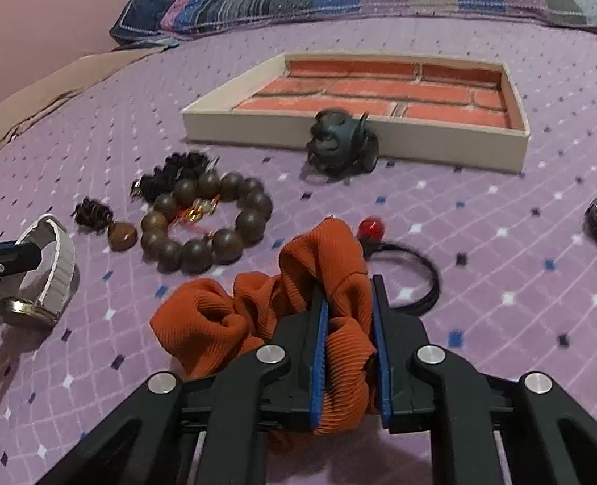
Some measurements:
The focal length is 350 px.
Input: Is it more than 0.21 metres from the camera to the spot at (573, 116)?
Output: Yep.
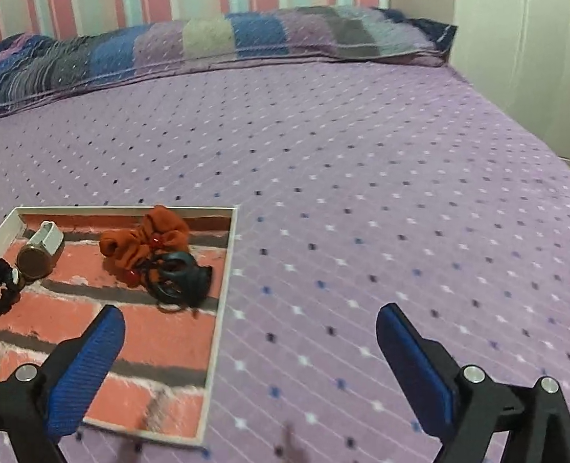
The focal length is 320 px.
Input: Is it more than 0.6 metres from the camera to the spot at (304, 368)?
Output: Nope.
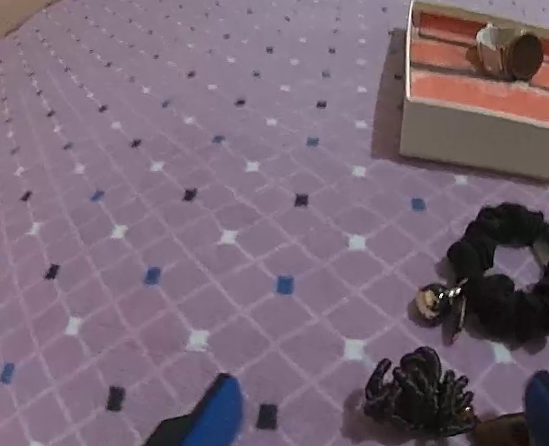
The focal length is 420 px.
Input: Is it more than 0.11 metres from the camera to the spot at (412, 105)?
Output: Yep.
